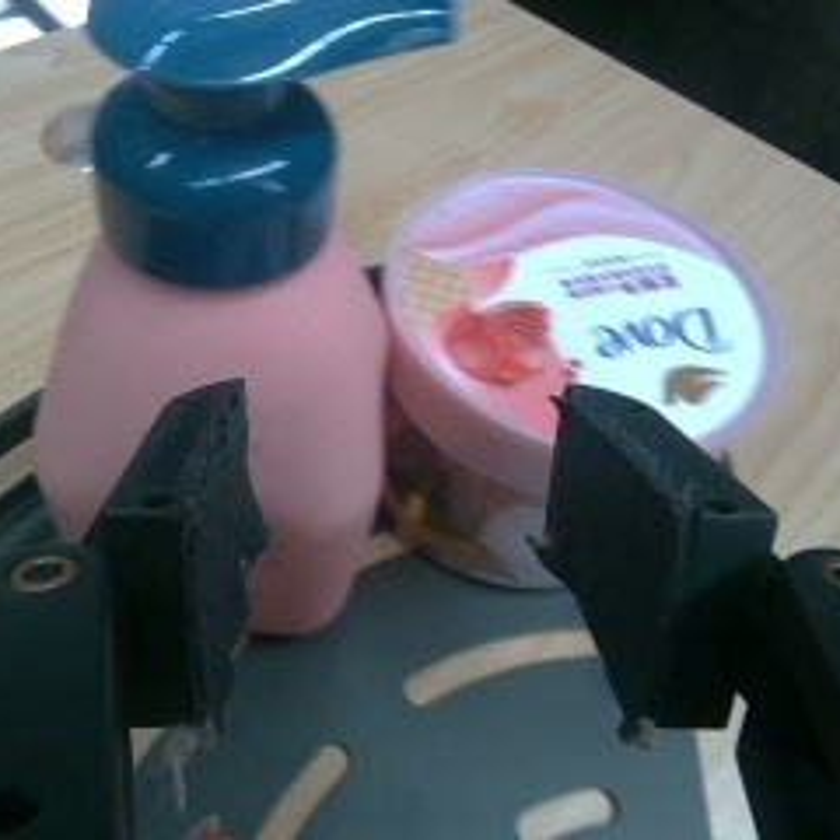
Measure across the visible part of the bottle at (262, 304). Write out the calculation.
True span ≈ 5.7 cm
Endpoints: (79, 281), (381, 320)
Apparent span = √((381 − 79)² + (320 − 281)²) = 305 px
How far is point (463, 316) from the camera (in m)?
0.176
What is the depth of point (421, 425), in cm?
17.7
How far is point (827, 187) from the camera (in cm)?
34.7
